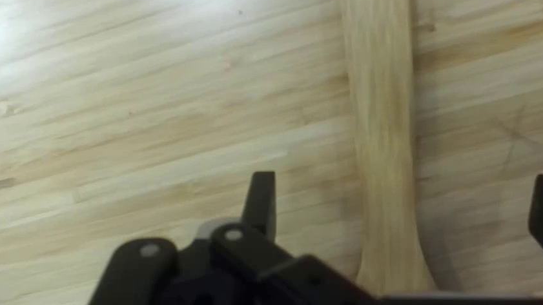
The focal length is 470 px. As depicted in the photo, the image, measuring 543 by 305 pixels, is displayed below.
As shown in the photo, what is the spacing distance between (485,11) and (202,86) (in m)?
0.10

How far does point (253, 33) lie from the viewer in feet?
0.55

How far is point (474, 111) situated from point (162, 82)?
0.11 m

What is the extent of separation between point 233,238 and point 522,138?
111 millimetres

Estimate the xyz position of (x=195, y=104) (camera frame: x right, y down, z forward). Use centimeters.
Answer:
(-2.8, -1.8, 17.8)

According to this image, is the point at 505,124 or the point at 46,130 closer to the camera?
the point at 505,124

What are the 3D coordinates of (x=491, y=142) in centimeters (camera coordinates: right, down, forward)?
(7.9, -0.4, 16.3)

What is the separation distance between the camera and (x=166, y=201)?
0.629 feet

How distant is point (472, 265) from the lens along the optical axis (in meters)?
0.18

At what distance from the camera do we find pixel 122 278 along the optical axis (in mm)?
102

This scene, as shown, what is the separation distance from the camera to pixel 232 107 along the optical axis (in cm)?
17.6

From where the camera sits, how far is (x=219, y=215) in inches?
7.47

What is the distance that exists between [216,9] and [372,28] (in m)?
0.06

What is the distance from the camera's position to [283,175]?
0.18 m

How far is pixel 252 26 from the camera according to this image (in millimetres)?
166

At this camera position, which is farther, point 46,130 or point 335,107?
point 46,130

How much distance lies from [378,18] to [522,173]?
0.256 feet

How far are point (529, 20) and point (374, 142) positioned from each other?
66 millimetres

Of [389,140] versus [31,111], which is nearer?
[389,140]

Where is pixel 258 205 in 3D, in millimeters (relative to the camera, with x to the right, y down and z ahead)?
(-3, 15, 134)

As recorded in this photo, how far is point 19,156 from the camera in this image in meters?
0.20
